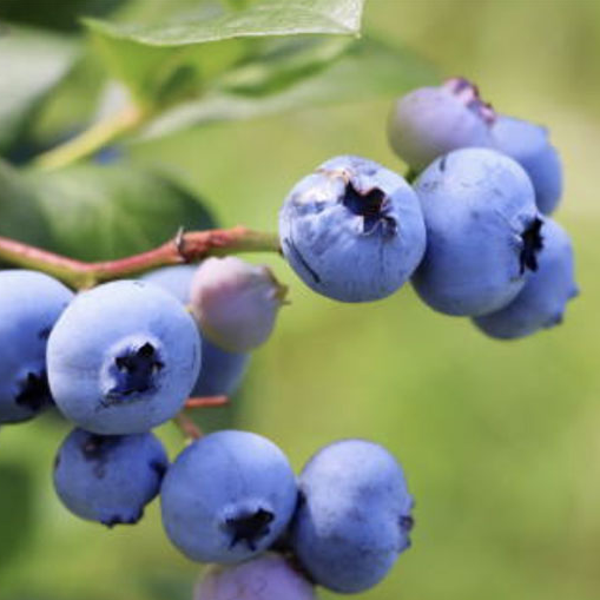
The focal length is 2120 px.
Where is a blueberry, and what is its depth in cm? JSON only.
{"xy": [476, 232], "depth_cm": 19.8}
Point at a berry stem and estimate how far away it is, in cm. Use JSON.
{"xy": [120, 266], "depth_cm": 20.7}
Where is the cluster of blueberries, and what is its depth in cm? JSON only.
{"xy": [130, 376], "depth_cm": 19.3}
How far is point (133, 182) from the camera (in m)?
0.253
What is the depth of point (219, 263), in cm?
20.8
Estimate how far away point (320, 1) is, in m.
0.200
